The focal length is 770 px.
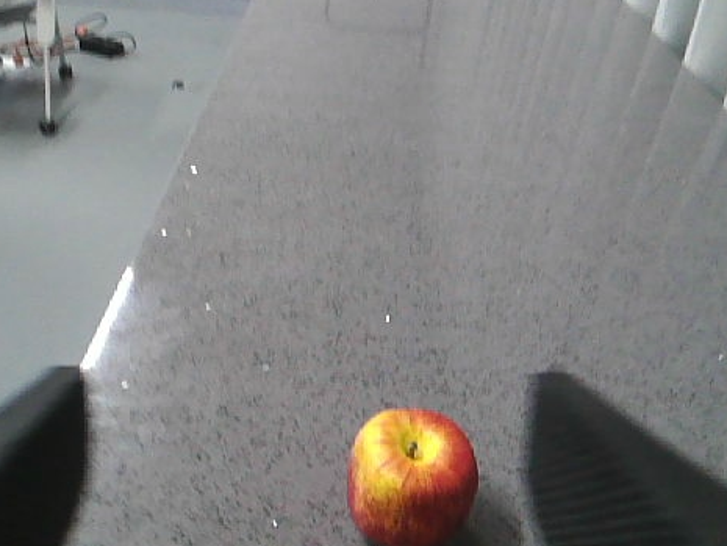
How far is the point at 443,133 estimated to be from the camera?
90.5cm

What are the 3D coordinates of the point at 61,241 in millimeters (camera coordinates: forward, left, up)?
(2110, 841, 87)

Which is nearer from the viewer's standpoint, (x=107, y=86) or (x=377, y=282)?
(x=377, y=282)

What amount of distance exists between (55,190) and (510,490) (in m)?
2.154

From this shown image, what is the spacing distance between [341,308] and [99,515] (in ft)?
0.803

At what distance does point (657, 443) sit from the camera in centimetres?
10.4

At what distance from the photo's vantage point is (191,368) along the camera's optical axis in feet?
1.790

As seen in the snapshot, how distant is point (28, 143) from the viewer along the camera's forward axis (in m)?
2.566

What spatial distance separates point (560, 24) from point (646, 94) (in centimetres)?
29.9

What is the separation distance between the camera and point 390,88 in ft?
3.301

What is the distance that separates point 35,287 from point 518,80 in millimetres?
1396

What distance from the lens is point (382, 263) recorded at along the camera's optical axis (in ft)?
2.208

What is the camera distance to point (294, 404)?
1.726ft

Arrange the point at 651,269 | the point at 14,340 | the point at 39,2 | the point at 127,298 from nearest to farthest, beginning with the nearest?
1. the point at 127,298
2. the point at 651,269
3. the point at 14,340
4. the point at 39,2

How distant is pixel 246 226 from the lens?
2.311ft

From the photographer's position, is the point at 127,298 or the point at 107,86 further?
the point at 107,86

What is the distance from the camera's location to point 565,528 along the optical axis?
110 millimetres

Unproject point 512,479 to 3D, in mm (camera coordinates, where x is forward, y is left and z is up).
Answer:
(492, -91, -127)

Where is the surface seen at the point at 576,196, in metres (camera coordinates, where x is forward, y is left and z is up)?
(0.801, -0.216, 0.079)

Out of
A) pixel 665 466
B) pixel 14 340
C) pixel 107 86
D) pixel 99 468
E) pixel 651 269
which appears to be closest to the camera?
pixel 665 466

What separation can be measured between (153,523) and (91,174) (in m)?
2.178

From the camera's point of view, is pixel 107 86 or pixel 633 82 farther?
pixel 107 86

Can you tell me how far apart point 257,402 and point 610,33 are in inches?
39.33
